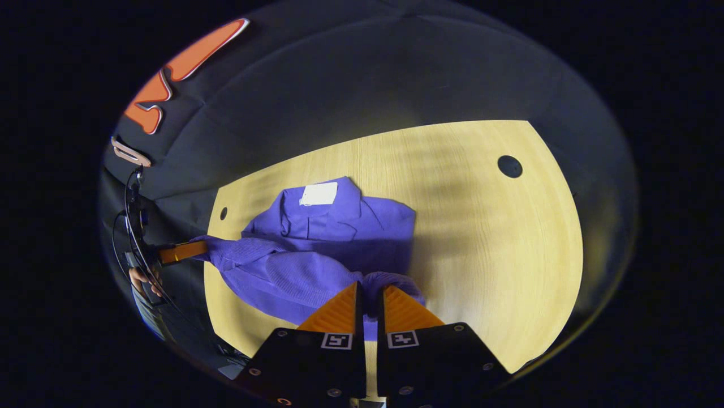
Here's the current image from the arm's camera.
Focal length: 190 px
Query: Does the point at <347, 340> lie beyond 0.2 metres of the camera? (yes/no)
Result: no
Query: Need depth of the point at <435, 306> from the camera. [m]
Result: Approximately 0.225 metres.
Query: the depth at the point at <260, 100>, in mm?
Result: The point at <260, 100> sits about 211 millimetres away.
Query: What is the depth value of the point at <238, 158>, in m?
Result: Roughly 0.397 metres.
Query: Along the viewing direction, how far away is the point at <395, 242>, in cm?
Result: 28.5 centimetres.
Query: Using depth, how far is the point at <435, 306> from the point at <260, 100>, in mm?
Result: I'd say 463 millimetres.
